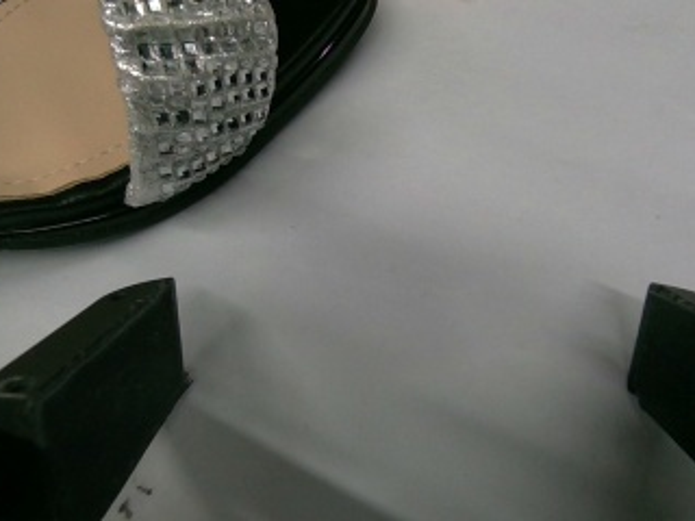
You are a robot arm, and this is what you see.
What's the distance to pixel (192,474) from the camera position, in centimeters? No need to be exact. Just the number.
10
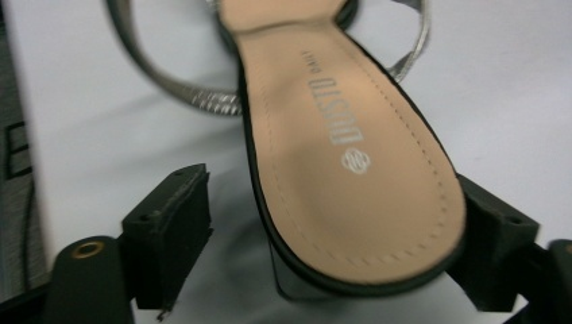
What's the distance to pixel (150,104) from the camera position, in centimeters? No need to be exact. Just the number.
15
